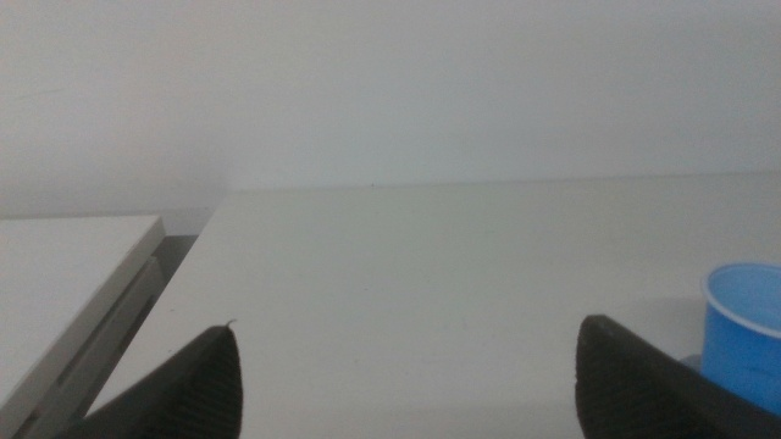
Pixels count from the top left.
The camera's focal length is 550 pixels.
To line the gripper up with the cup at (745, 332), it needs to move 17.3 cm to the right.
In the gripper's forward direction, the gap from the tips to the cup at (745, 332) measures 13.4 cm.
